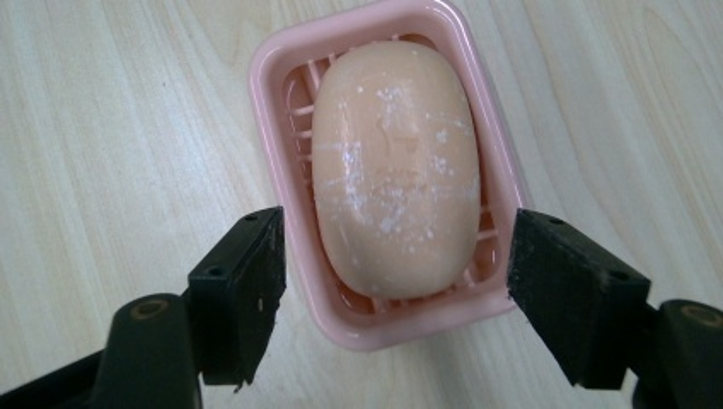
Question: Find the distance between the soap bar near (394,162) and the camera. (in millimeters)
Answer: about 121 millimeters

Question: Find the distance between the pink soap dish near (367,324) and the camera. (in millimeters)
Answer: about 132 millimeters

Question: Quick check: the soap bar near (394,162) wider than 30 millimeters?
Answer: yes

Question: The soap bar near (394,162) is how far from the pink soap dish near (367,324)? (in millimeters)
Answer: about 58 millimeters

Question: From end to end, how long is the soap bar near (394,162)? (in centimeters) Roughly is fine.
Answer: about 9 centimeters

